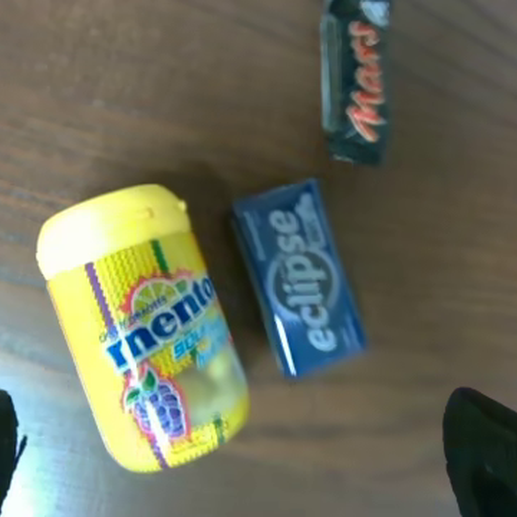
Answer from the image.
- Is the bottle left or right of the fingertips from this viewpoint?
= left
- What horizontal direction, left or right, takes the dark packet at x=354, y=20 to the bottle in this picture?
= left
- When the bottle is moved to the dark packet, is the motion up or down in the image?
= up
- From the camera's view, does the blue Eclipse pack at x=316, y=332 sit to the right or to the left of the bottle?
= right
